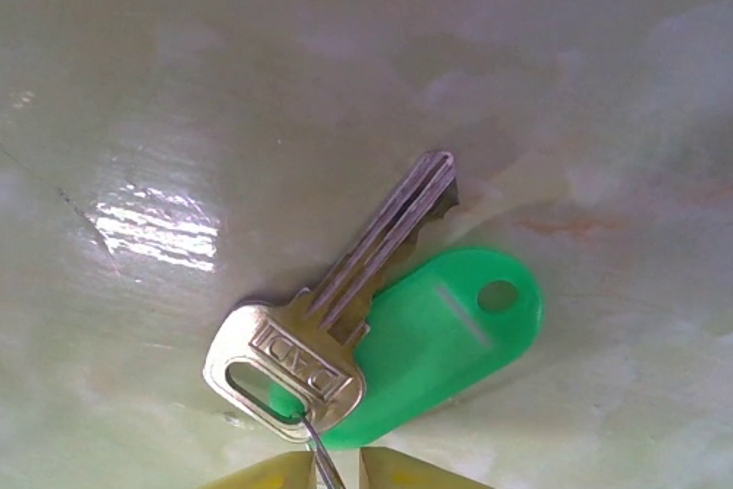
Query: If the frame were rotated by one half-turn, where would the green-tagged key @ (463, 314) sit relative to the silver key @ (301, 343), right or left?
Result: left
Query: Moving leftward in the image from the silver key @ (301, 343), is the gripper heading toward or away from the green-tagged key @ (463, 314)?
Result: away from
